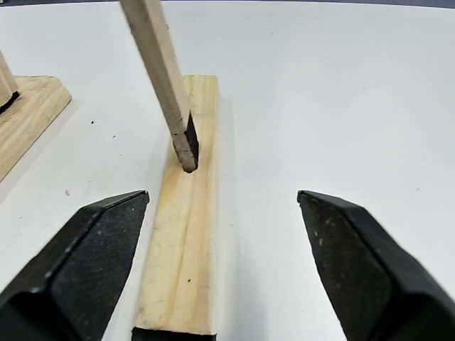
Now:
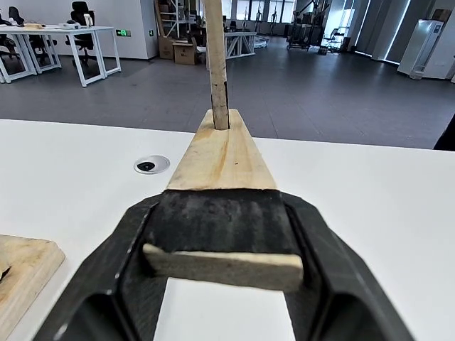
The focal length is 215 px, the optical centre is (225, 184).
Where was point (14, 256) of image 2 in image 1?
[22, 87]
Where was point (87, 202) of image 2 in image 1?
[87, 60]
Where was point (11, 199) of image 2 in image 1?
[17, 64]
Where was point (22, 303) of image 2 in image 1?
[36, 124]
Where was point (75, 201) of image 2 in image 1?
[75, 60]
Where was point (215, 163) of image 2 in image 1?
moved
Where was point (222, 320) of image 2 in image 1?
[221, 136]
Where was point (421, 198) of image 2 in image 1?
out of view
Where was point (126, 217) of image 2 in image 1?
on the gripper
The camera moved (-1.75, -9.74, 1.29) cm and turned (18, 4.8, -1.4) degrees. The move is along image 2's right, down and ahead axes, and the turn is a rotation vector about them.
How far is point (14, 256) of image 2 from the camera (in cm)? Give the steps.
In image 1: (22, 87)
Lens distortion: small
Without the rotation = (22, 87) rotated by (-18, -4.8, 1.4) degrees = (8, 151)
Disparity in y = 151 - 256 = -105 px
Pixels from centre = 151 - 184 = -33 px
Depth = (focal length * move down - pixels from centre * move ahead) / disparity = (215 * (-9.74) - (-33) * 1.29) / (-105) = (-2094.1 - (-42.57)) / (-105) = -2051.53 / (-105) = 19.5 cm
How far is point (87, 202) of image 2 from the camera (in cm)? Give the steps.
In image 1: (87, 60)
Lens distortion: small
Without the rotation = (87, 60) rotated by (-18, -4.8, 1.4) degrees = (81, 131)
Disparity in y = 131 - 202 = -71 px
Pixels from centre = 131 - 184 = -53 px
Depth = (focal length * move down - pixels from centre * move ahead) / disparity = (215 * (-9.74) - (-53) * 1.29) / (-71) = (-2094.1 - (-68.37)) / (-71) = -2025.73 / (-71) = 28.5 cm
